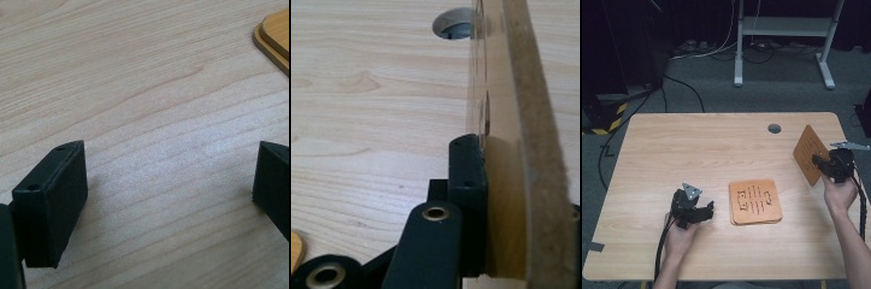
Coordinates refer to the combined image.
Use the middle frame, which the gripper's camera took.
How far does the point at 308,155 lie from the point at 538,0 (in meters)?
0.245

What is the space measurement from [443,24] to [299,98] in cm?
15.3

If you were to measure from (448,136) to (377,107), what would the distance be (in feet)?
0.222

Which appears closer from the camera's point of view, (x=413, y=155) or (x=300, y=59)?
(x=413, y=155)

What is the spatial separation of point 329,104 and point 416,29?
11.1 centimetres

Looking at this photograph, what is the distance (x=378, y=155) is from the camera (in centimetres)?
23.5

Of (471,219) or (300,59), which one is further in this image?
(300,59)

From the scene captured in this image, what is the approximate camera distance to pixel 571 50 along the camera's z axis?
25.7cm

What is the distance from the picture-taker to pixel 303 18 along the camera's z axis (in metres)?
0.369

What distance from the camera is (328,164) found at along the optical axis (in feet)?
0.787

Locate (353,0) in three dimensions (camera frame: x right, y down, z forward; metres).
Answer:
(-0.090, -0.159, 0.371)

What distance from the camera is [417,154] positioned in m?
0.228

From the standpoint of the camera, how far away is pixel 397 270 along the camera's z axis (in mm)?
59

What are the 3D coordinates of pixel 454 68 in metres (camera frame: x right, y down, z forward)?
(0.016, -0.063, 0.273)

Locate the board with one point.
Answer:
(529, 158)

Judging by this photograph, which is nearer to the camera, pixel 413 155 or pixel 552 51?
pixel 413 155

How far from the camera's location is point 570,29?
0.892 feet

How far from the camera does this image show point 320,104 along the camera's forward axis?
0.920 ft
